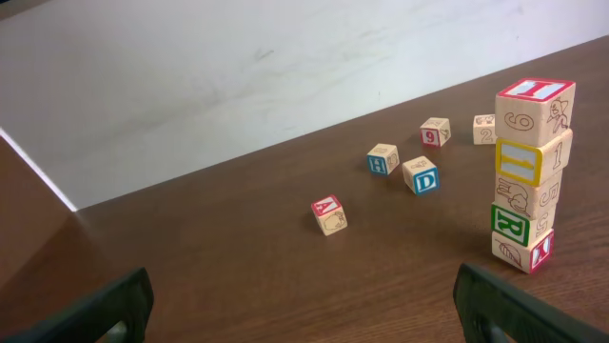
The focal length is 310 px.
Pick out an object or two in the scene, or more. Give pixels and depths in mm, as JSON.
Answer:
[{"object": "top block", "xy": [535, 105], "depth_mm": 178}, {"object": "faint drawing", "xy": [525, 196], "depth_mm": 213}, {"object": "white wall", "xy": [238, 67], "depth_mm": 556}]

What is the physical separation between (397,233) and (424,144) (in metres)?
0.18

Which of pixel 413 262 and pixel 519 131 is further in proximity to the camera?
pixel 413 262

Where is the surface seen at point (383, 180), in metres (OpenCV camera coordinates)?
(0.104, 0.011, 0.416)

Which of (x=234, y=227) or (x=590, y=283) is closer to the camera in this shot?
(x=590, y=283)

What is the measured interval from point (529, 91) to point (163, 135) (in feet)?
1.96

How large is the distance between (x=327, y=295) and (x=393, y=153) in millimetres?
213

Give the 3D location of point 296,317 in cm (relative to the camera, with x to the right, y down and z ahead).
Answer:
(-0.8, 13.3, 28.3)

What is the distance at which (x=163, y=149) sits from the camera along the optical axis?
24.61 inches

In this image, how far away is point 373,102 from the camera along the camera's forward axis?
60.6 cm

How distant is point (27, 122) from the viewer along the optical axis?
0.58 m

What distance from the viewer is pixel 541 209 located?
0.21 m

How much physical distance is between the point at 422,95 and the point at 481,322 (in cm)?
58.7

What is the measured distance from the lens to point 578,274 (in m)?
0.24

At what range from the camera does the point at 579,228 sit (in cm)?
26.7

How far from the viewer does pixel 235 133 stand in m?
0.62

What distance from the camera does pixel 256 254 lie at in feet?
1.23
